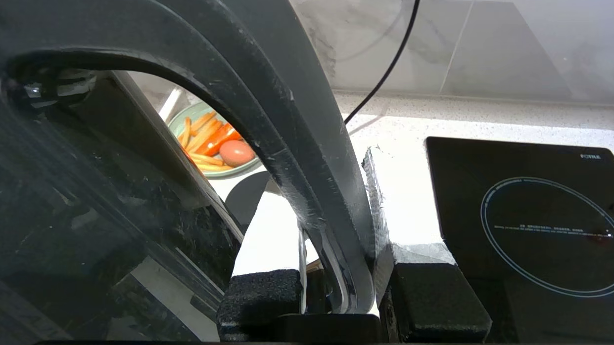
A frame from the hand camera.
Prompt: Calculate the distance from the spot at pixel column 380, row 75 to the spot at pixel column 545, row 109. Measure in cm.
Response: About 31.4 cm

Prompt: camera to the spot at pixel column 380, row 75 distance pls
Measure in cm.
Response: About 58.1 cm

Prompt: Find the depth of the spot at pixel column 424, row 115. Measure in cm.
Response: About 61.8 cm

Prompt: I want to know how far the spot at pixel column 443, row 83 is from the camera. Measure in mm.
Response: About 580 mm

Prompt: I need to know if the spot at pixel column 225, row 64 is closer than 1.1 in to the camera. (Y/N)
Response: N

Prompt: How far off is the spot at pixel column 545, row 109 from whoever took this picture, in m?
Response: About 0.591 m

